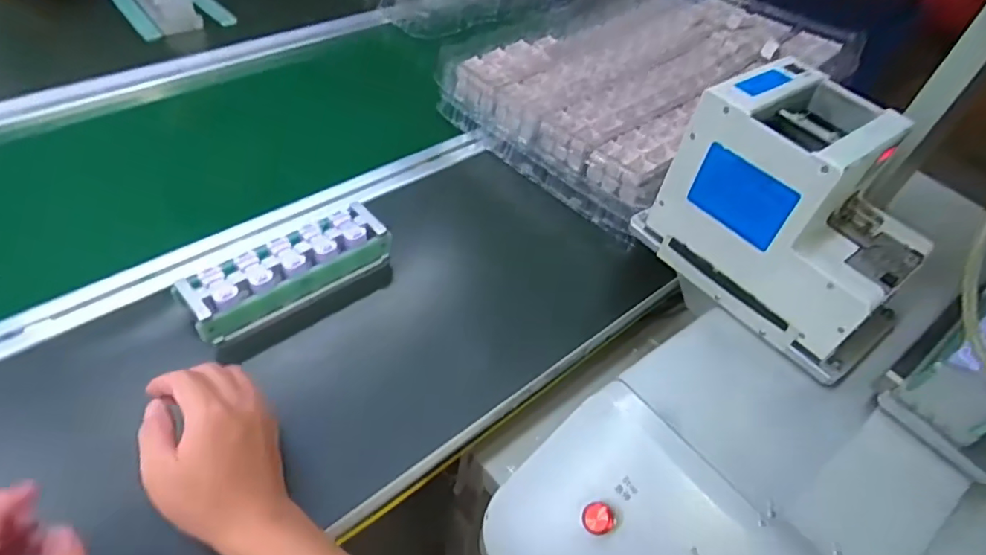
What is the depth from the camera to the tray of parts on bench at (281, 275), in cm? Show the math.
Edges: (193, 316), (388, 230)
True size across the view ≈ 20.3 cm
Apparent size = √((388 - 193)² + (316 - 230)²) = 213 px
Focal length ≈ 550 px
Distance from the camera = focal length · true size / apparent size = 550 · 20.3 / 213 = 52.4 cm
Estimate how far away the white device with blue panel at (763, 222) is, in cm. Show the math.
Edges: (691, 118), (929, 254)
True size across the view ≈ 23.8 cm
Apparent size = √((929 - 691)² + (254 - 118)²) = 274 px
Distance from the camera = focal length · true size / apparent size = 550 · 23.8 / 274 = 47.8 cm
